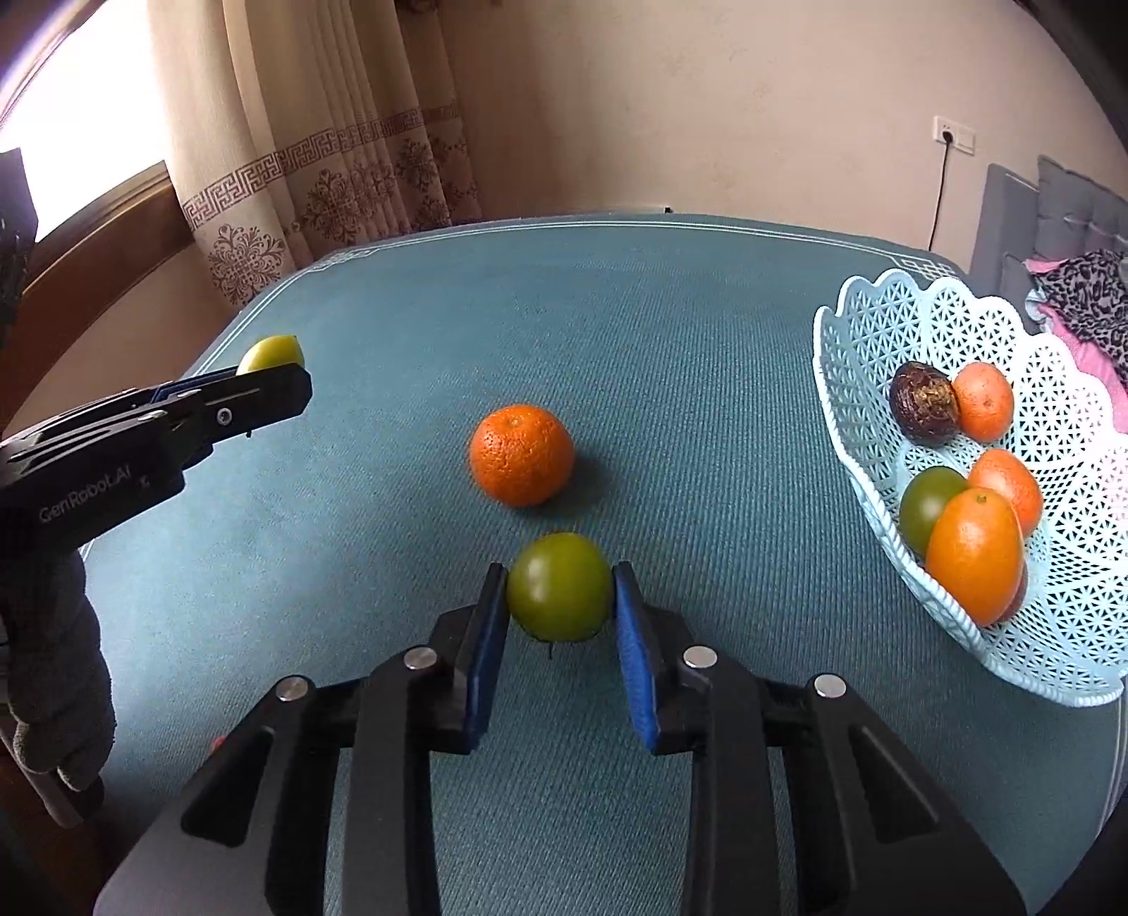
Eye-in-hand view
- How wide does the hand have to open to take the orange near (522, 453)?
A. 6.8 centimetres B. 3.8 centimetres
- B.
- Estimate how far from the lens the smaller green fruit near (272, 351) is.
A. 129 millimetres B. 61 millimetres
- A.
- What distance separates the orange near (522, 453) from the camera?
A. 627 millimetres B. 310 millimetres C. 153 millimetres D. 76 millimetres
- C.
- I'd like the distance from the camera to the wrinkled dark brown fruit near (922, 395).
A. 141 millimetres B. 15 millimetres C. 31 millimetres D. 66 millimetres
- A.
